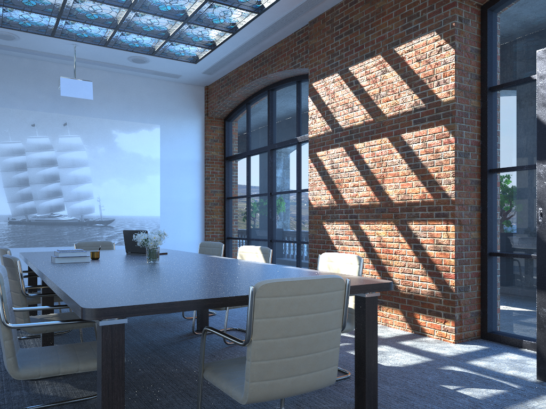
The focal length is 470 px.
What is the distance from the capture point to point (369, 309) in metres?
2.89

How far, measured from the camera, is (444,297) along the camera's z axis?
467 cm

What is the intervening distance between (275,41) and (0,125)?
4790 mm

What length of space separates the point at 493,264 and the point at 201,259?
9.58 feet

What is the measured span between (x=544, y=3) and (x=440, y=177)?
179 cm

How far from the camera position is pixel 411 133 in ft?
16.5

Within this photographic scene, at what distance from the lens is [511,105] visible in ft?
15.0

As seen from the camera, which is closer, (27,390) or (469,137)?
(27,390)

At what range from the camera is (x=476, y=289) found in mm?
4736

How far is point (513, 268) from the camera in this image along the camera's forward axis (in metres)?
4.56

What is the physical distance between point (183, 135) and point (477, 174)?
631 centimetres

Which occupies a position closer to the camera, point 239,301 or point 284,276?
point 239,301

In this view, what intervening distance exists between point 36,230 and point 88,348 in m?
6.11

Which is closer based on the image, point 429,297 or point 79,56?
point 429,297

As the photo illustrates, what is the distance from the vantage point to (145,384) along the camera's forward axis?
342 cm

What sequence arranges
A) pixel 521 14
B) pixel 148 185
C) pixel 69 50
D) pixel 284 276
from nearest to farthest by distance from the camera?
pixel 284 276
pixel 521 14
pixel 69 50
pixel 148 185

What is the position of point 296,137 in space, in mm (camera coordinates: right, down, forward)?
(385, -1402, 7675)

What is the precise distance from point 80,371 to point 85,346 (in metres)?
0.33

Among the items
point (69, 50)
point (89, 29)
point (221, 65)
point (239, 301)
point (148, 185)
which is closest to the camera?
point (239, 301)

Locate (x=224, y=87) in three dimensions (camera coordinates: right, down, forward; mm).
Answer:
(-936, -2607, 9063)

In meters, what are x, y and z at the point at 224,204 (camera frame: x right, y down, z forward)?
(-1.01, -0.39, 9.89)

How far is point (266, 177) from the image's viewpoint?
28.1 feet

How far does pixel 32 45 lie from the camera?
7.50 meters
